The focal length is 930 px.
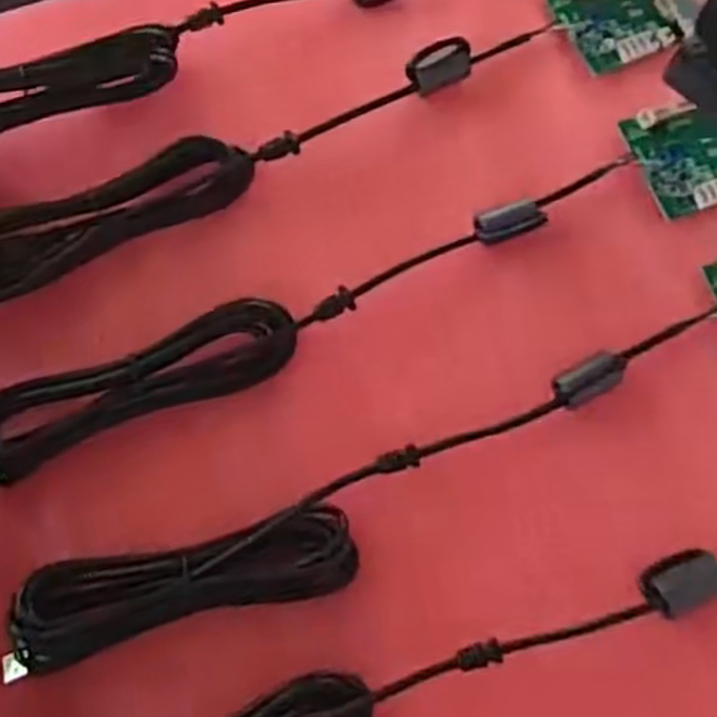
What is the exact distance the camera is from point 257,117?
46.8 centimetres

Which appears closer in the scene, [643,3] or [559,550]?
[559,550]

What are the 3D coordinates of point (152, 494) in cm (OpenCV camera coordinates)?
(-9.4, 6.1, 42.8)

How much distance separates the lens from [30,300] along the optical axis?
423 millimetres

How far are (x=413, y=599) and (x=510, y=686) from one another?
54 mm

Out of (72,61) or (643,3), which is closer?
(72,61)

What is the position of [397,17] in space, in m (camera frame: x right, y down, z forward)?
(0.021, -0.182, 0.480)

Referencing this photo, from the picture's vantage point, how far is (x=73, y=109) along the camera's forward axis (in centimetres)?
43.8

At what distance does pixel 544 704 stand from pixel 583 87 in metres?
0.294

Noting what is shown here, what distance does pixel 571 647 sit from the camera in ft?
1.381

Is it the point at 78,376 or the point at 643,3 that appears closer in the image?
the point at 78,376

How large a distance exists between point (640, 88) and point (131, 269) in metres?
0.272

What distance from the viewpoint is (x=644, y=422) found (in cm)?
43.6

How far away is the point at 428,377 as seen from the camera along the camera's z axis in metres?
0.432

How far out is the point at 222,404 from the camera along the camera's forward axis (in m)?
0.433

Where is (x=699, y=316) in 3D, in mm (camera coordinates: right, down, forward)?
(162, -21, 445)

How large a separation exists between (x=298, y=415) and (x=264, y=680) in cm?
11.4

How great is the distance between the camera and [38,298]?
42.4 cm

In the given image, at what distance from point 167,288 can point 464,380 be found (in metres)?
0.146

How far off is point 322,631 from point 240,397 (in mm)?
108

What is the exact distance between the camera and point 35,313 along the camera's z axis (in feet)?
1.390
